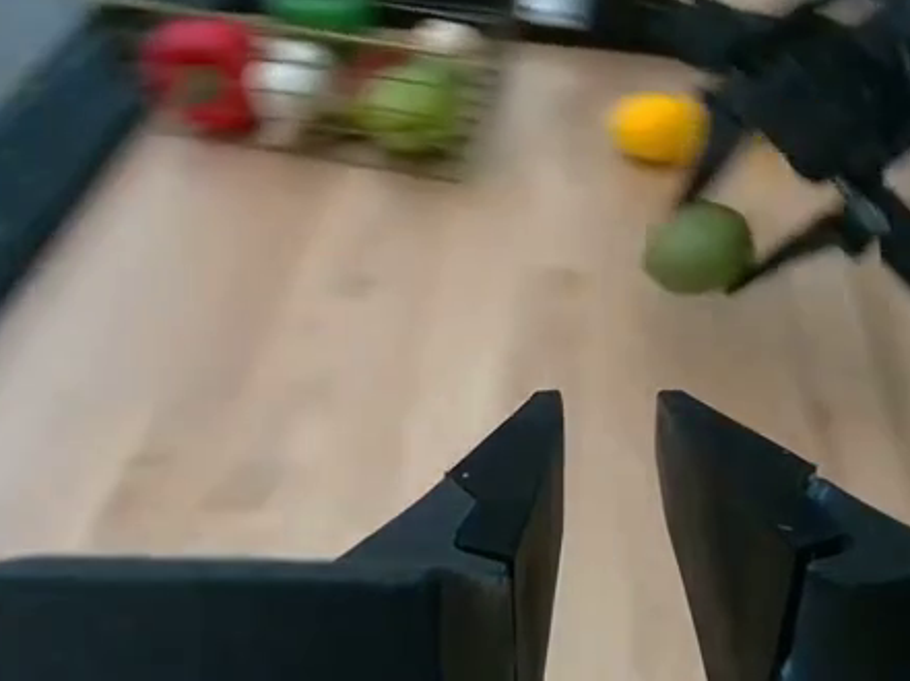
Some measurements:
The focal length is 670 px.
Q: If I wanted my jaws lined up with the round green lime-like fruit at pixel (x=700, y=246), how far would I slide sideways (mm)?
A: right: 64
Q: What's the distance from my viewpoint to the round green lime-like fruit at pixel (x=700, y=246) (mm)? Just the number.
A: 339
Q: Is the lemon at pixel (x=659, y=120) leftwards compared to the claw? Yes or no?
A: No.
